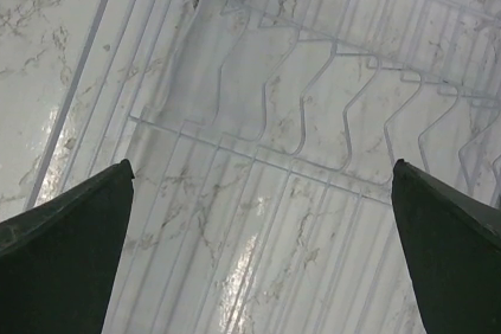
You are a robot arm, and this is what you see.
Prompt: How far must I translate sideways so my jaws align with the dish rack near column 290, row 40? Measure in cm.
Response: 2.3 centimetres to the right

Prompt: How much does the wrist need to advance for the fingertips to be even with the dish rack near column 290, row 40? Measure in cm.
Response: 21.4 centimetres

